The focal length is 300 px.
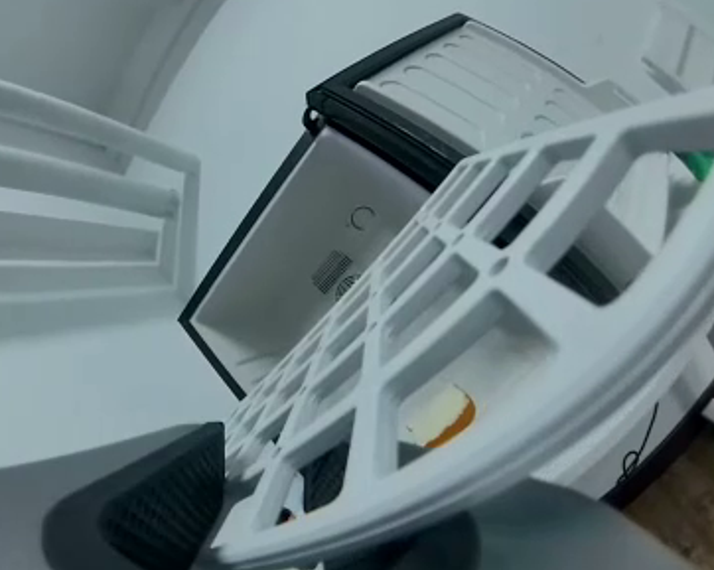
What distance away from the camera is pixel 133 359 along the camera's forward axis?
729mm

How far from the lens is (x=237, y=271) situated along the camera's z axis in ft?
1.444

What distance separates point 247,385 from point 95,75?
203.8 centimetres

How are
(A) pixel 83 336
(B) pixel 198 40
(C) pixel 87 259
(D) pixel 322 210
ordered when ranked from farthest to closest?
(B) pixel 198 40 → (C) pixel 87 259 → (A) pixel 83 336 → (D) pixel 322 210

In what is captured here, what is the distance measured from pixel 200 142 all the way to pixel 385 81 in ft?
3.516

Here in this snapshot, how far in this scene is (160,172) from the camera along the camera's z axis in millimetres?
1151

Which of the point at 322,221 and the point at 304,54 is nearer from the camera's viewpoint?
the point at 322,221

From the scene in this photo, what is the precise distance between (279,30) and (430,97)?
1083mm

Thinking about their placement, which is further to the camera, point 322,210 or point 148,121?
point 148,121

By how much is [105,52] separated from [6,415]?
1.967 meters

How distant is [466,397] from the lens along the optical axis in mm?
408

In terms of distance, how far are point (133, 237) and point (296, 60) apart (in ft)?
3.324

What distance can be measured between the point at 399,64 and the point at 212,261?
0.959 meters

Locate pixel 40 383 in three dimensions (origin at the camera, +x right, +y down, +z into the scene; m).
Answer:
(-0.755, 0.258, 0.440)

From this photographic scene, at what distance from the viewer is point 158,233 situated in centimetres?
115.8

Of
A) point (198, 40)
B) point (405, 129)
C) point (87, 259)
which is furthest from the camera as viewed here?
point (198, 40)

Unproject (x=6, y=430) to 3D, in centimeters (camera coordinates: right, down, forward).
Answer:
(-71.0, 33.1, 30.5)

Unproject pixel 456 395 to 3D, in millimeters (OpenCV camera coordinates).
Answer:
(148, 156, 426)

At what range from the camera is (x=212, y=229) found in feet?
3.482

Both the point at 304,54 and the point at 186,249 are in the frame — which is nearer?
the point at 304,54

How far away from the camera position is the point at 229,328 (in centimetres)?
49.3

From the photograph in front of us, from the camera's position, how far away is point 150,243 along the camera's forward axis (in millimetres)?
1147

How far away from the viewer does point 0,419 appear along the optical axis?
307 millimetres
